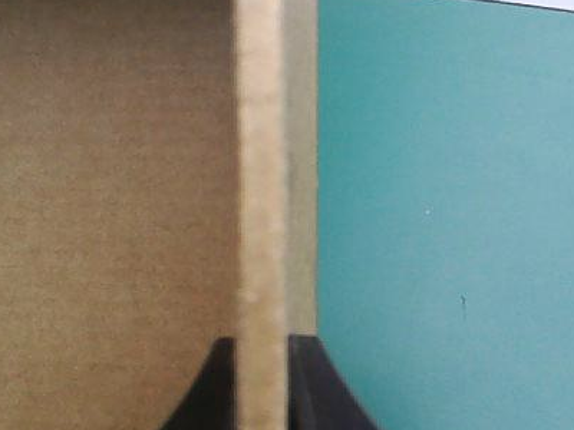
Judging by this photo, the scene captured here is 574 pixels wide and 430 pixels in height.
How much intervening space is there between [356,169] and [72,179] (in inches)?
12.06

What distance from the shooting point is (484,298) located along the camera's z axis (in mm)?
416

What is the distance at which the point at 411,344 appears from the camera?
0.41 meters

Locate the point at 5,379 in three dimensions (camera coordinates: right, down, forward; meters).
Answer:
(-0.071, 0.041, 0.177)

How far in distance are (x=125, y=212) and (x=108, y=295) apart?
0.070ft

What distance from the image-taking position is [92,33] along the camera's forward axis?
170mm

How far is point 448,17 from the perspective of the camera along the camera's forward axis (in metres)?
0.49

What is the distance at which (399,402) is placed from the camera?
0.40 metres

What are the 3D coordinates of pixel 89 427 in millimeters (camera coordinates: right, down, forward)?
(-50, 54, 178)

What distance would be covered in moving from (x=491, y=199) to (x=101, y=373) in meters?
0.32

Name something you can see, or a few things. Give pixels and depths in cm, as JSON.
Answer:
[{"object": "box", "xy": [19, 178], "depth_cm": 17.2}]

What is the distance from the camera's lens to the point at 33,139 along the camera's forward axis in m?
0.17

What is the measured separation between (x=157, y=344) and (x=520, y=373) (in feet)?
0.91

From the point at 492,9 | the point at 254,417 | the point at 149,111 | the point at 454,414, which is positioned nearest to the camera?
the point at 254,417

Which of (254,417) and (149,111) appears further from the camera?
(149,111)

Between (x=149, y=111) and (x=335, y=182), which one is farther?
(x=335, y=182)

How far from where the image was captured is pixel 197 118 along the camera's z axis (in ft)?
0.56

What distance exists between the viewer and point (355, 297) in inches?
16.91
